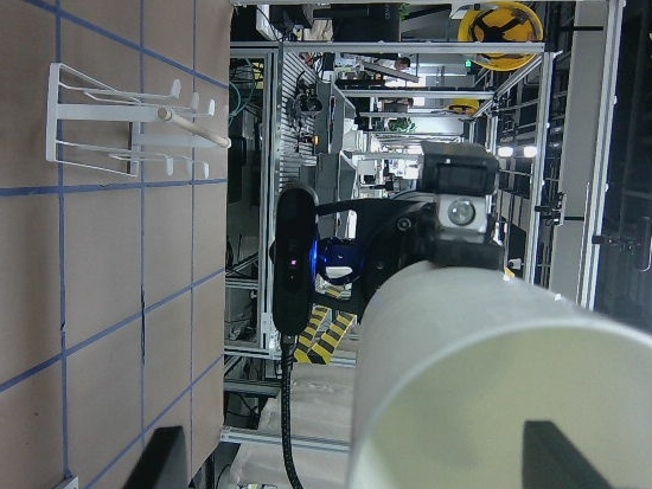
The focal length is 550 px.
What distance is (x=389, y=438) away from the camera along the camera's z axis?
0.20 meters

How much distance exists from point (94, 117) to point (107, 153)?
168 millimetres

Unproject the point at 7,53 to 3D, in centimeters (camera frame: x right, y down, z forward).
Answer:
(-37.8, -22.7, 63.8)

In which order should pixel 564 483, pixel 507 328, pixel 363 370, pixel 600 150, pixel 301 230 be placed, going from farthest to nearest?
pixel 600 150
pixel 301 230
pixel 363 370
pixel 507 328
pixel 564 483

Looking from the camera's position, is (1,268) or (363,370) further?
(1,268)

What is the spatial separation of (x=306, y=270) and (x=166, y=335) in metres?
0.89

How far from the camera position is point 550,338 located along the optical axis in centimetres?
19.7

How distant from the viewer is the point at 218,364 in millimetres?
1478

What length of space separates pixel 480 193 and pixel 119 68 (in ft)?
2.68

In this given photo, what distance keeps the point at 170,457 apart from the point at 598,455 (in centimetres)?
15.1

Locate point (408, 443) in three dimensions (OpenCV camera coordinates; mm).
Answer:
(30, 74, 206)

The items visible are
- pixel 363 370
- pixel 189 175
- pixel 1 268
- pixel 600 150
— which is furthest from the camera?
pixel 600 150

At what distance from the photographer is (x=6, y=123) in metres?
0.64

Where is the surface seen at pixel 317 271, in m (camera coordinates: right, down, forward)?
(-0.005, 0.016, 0.326)

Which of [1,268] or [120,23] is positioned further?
[120,23]

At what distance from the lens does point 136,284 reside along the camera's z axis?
999 millimetres

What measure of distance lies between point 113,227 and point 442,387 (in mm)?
800

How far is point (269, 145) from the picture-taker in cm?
206.6

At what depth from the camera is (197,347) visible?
1.32 meters

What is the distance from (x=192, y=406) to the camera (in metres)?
1.31

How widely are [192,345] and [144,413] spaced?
0.806ft

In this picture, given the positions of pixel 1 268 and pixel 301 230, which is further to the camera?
pixel 1 268

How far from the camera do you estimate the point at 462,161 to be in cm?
22.8
